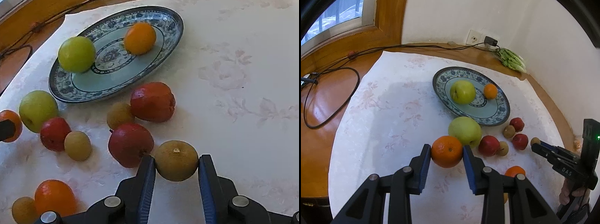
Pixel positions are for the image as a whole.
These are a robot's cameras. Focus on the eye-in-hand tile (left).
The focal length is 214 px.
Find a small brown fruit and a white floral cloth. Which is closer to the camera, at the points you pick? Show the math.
Small brown fruit: at (176, 160), depth ≈ 11.4 cm
White floral cloth: at (298, 82), depth ≈ 16.1 cm
Depths: 11.4 < 16.1
Closer: small brown fruit
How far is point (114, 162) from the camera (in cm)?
15.8
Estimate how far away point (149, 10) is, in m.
0.272
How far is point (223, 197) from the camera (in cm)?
8.3
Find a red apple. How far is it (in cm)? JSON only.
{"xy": [131, 144], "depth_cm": 13.7}
